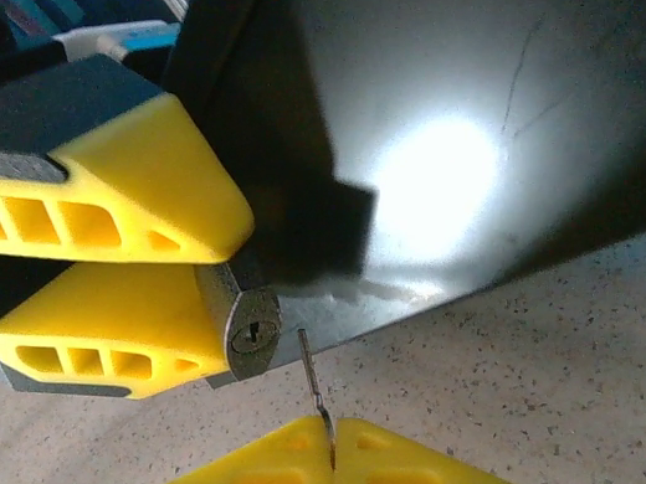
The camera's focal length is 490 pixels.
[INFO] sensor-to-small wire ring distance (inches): not in this picture
[INFO] camera-to-surface at column 226, row 336 distance (inches): 4.1
[INFO] padlock (x, y): column 250, row 333
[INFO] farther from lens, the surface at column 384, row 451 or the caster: no caster in view
